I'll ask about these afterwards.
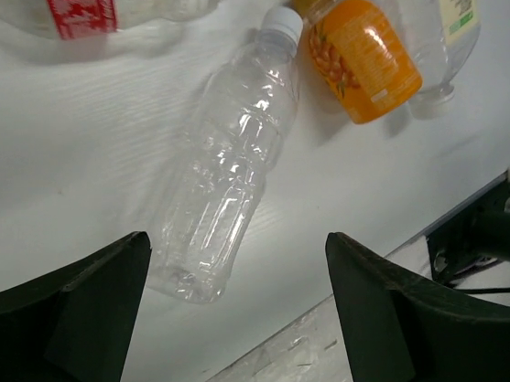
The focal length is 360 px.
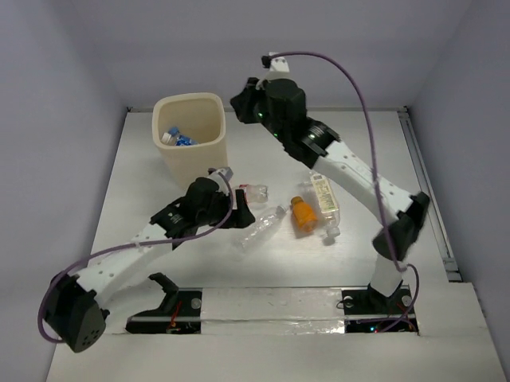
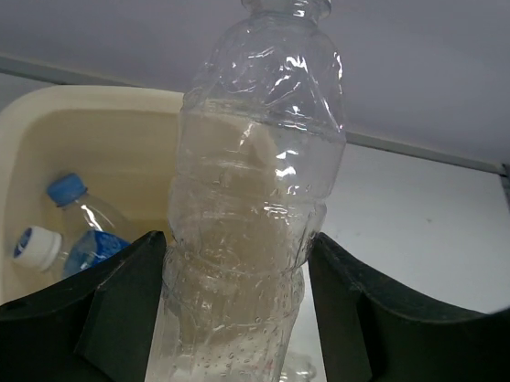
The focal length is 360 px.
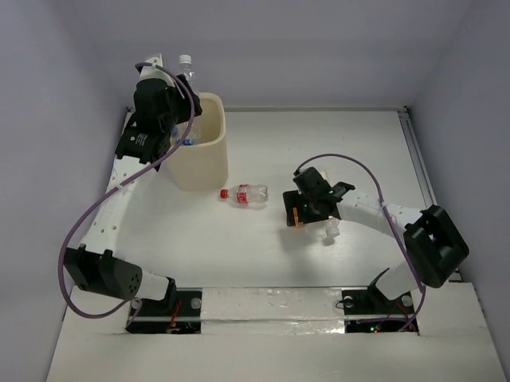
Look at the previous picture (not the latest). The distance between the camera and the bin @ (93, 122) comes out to 27.9 centimeters.
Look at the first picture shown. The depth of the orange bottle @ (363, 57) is 26.6 centimeters.
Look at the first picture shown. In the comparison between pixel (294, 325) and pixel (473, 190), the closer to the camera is pixel (294, 325).
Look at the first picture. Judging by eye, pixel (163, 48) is 24.5 centimeters from the camera.
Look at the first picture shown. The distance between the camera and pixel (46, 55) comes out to 21.0 centimeters.
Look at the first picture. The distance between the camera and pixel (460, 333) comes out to 5.5 centimeters.
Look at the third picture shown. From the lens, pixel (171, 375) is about 14.1 centimeters away.
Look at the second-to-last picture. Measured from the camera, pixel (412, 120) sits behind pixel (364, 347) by 61.0 centimeters.
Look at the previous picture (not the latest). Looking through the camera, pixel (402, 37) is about 50.8 centimeters away.
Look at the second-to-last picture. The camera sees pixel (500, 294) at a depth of 68.7 centimeters.
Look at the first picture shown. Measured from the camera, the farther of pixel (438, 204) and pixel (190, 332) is pixel (438, 204).
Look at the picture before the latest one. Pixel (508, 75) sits 57.8 centimeters from the camera.
